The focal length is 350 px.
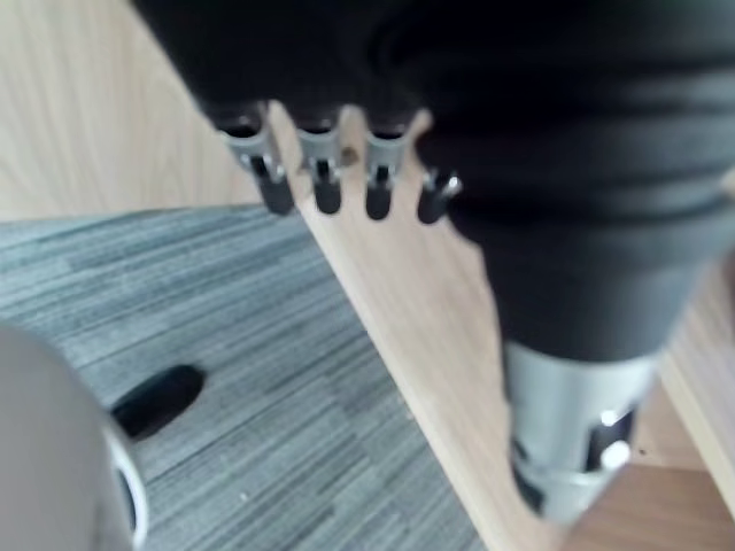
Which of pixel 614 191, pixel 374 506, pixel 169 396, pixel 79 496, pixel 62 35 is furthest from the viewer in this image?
pixel 374 506

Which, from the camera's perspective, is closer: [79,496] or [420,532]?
[79,496]

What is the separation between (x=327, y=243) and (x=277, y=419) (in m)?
0.317

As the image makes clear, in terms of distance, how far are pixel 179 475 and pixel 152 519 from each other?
56 millimetres

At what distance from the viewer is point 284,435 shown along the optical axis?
21.72 inches

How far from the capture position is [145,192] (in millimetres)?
457

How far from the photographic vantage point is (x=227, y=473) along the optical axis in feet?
1.649

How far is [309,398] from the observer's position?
0.586 meters

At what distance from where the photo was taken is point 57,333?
0.463 m

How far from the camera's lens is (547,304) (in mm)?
50

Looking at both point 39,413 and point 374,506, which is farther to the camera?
point 374,506

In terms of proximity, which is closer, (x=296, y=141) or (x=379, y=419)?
(x=296, y=141)

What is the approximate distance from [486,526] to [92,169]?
0.813 meters

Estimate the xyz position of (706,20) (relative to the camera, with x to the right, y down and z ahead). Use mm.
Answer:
(32, -25, 32)

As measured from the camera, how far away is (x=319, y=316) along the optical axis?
63.8 centimetres

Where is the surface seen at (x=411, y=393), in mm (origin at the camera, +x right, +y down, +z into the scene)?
(65, 202, 636)

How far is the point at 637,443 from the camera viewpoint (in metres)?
0.689

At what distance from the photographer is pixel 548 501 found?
6.2 centimetres

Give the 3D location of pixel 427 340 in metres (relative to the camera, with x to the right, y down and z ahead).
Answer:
(0.097, 0.107, 0.653)

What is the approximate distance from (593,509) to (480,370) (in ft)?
1.112

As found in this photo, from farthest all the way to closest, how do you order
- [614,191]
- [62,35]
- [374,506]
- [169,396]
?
1. [374,506]
2. [169,396]
3. [62,35]
4. [614,191]

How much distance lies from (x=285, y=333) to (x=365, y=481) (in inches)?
11.31

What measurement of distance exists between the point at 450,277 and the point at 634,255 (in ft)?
2.240
